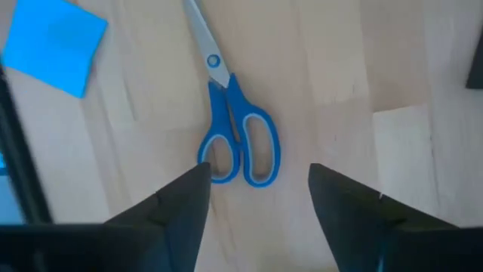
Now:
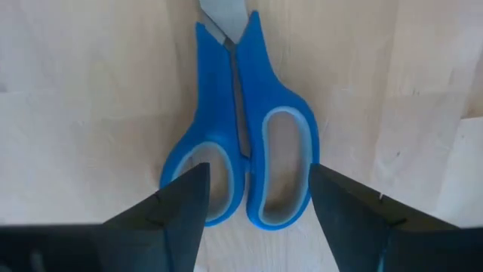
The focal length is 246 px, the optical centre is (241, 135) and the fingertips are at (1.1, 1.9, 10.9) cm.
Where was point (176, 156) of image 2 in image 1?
[203, 144]
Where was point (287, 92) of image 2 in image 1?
[253, 107]
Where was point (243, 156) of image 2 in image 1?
[236, 142]
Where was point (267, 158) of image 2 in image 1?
[249, 144]
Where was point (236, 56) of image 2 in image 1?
[226, 92]
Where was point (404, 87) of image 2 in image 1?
[325, 97]
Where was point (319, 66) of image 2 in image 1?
[272, 93]
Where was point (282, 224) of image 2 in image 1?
[265, 182]
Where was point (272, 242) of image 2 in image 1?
[262, 195]
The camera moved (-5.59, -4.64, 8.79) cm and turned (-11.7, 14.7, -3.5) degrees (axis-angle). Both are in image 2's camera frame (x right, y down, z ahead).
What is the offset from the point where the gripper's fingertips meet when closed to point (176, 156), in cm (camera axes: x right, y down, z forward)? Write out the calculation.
Same point in image 1: (203, 144)
Lens distortion: small
Corrected for the turn = (203, 144) rotated by (11.7, -14.7, 3.5) degrees = (134, 87)
Disparity in y = 87 − 156 = -69 px
Pixels from centre = 87 − 135 = -48 px
Depth = (focal length × move down − pixels from centre × move ahead) ÷ disparity = (246 × (-4.64) − (-48) × 8.79) ÷ (-69) = (-1141.44 − (-421.92)) ÷ (-69) = -719.52 ÷ (-69) = 10.4 cm
Right of the camera = (x − centre x) × depth ÷ focal length = (176 − 241) × 10.4 ÷ 246 = -2.7 cm
Down from the camera = (y − centre y) × depth ÷ focal length = (156 − 135) × 10.4 ÷ 246 = 0.9 cm
From the fingertips = (right, down, depth) − fingertips = (-2.7, 0.9, 10.4) − (1.1, 1.9, 10.9) = (-3.8, -1.0, -0.5) cm
Between the fingers? maybe
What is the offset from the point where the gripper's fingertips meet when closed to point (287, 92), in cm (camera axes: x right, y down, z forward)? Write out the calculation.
Same point in image 1: (253, 107)
Lens distortion: small
Corrected for the turn = (253, 107) rotated by (11.7, -14.7, 3.5) degrees = (191, 52)
Disparity in x = 191 − 287 = -96 px
Pixels from centre = 191 − 241 = -50 px
Depth = (focal length × move right − pixels from centre × move ahead) ÷ disparity = (246 × (-5.59) − (-50) × 8.79) ÷ (-96) = (-1375.14 − (-439.5)) ÷ (-96) = -935.64 ÷ (-96) = 9.7 cm
Right of the camera = (x − centre x) × depth ÷ focal length = (287 − 241) × 9.7 ÷ 246 = 1.8 cm
Down from the camera = (y − centre y) × depth ÷ focal length = (92 − 135) × 9.7 ÷ 246 = -1.7 cm
From the fingertips = (right, down, depth) − fingertips = (1.8, -1.7, 9.7) − (1.1, 1.9, 10.9) = (0.7, -3.6, -1.2) cm
Between the fingers? no
